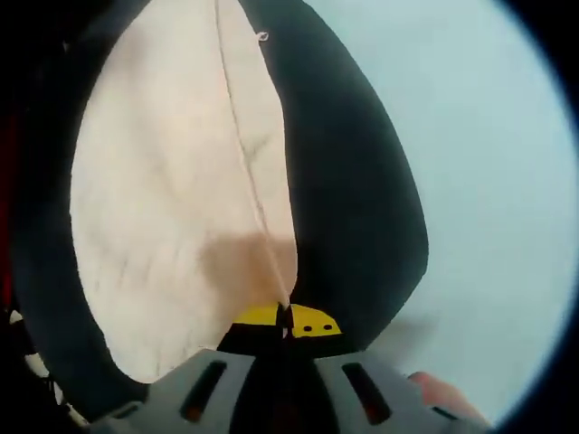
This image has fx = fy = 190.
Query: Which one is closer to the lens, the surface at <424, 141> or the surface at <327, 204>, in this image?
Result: The surface at <327, 204>, by the look of it.
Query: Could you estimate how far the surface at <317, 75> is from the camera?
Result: Estimated at 24.3 cm.
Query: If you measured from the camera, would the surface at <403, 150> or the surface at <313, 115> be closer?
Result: Looks like the surface at <313, 115>.
